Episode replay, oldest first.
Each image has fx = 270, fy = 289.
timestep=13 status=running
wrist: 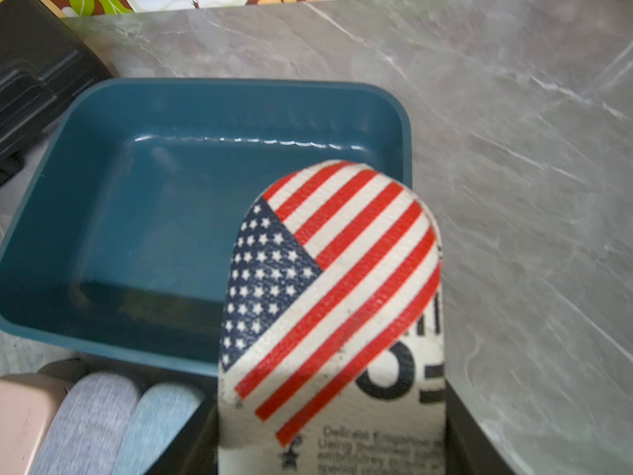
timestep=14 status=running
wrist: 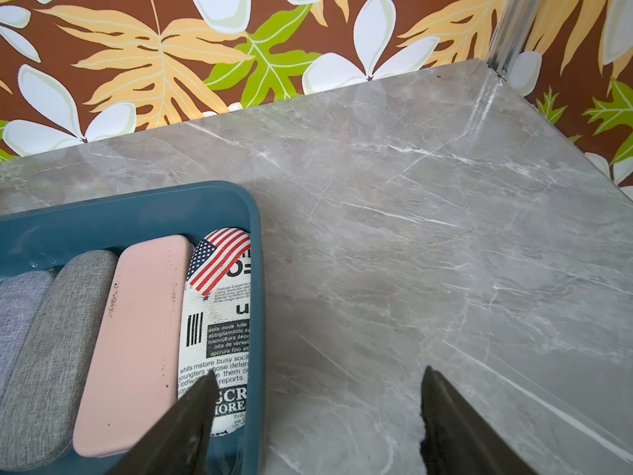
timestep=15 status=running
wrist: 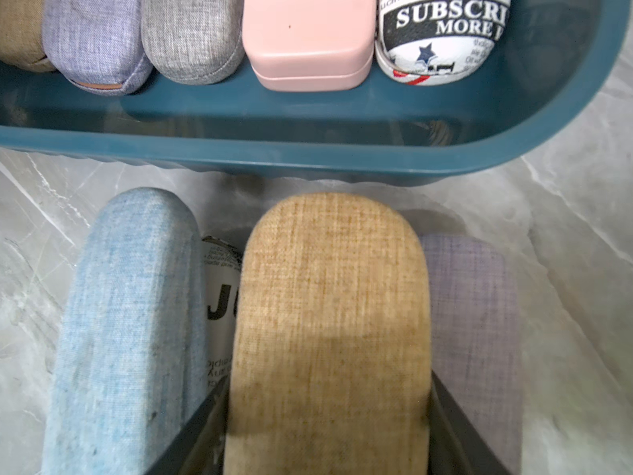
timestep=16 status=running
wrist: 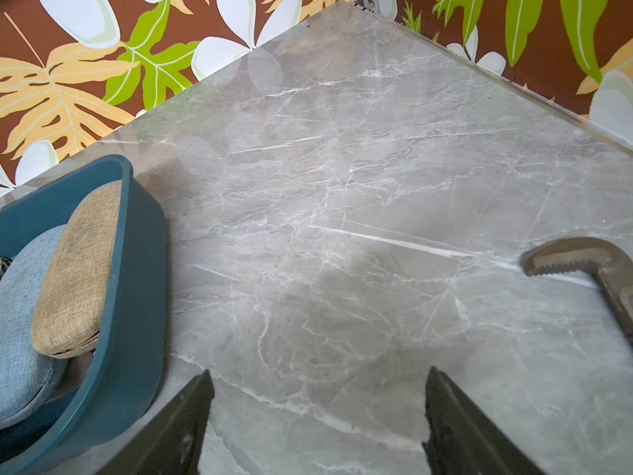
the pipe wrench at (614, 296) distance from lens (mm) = 158
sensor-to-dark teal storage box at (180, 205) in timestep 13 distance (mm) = 308
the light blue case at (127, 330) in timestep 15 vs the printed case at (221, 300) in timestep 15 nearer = light blue case
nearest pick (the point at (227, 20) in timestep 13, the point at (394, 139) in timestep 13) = point at (394, 139) in timestep 13
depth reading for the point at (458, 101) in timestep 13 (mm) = 326
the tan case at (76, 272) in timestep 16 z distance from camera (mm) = 191
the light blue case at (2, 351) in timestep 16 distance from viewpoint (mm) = 179
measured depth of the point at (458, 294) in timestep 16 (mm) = 188
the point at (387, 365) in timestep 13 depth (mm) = 63
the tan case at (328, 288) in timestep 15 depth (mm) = 78
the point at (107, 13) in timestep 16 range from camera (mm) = 392
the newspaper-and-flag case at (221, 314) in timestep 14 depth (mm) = 215
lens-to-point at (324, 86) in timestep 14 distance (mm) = 464
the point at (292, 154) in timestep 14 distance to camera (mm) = 366
